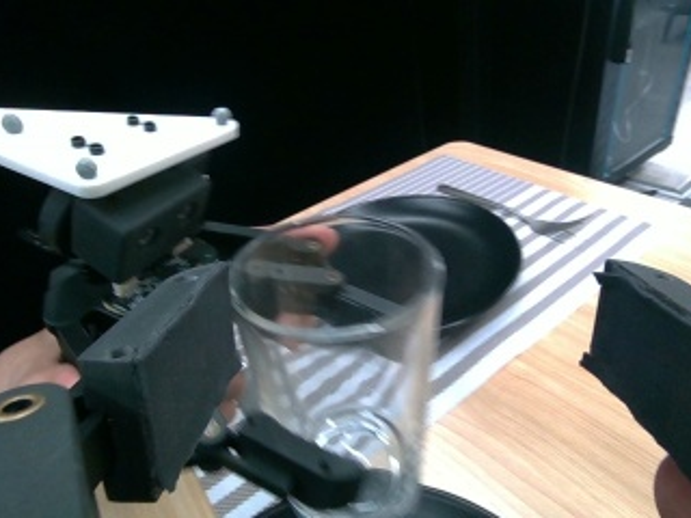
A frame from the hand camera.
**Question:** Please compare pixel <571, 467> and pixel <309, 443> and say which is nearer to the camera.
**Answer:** pixel <309, 443>

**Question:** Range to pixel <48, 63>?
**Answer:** 929 millimeters

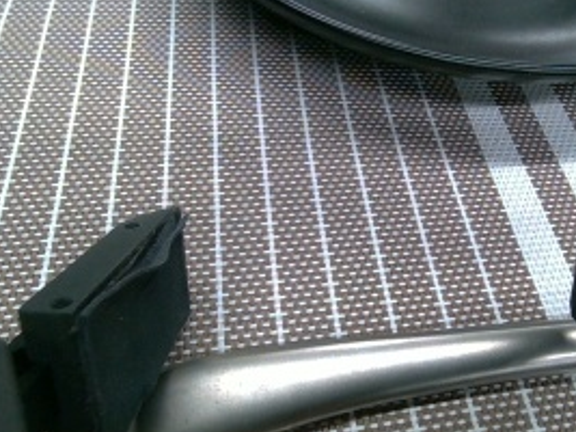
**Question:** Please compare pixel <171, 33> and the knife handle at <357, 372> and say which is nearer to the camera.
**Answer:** the knife handle at <357, 372>

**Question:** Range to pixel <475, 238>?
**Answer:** 117 millimeters

